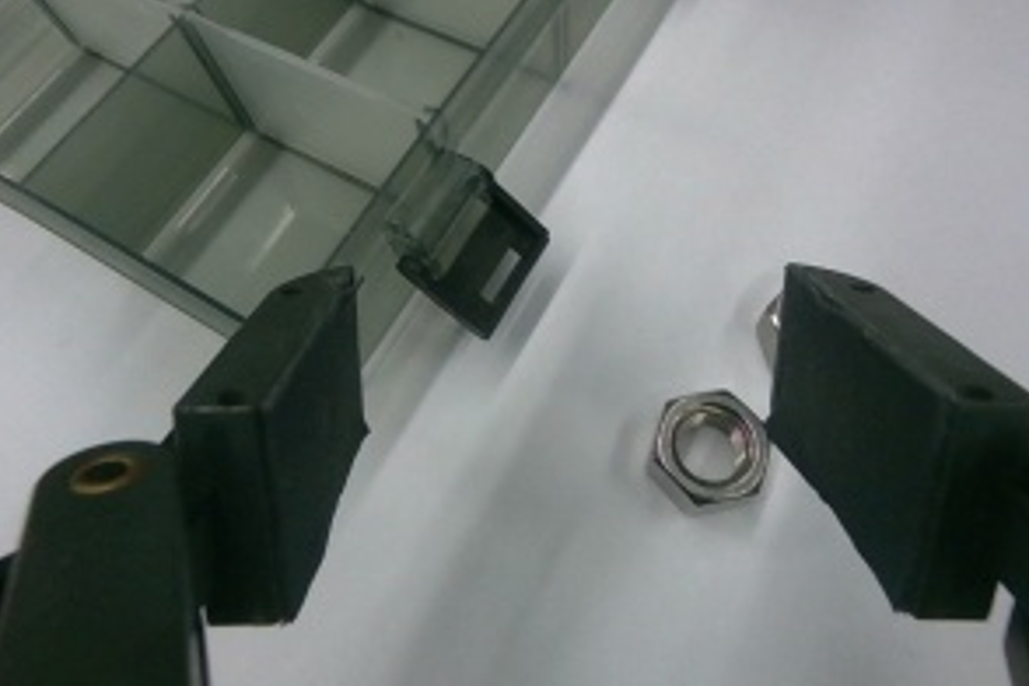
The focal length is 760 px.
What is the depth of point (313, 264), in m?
0.18
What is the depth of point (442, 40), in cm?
20.3
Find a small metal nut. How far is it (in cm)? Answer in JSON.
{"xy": [698, 414], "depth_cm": 15.2}
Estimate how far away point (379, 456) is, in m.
0.16
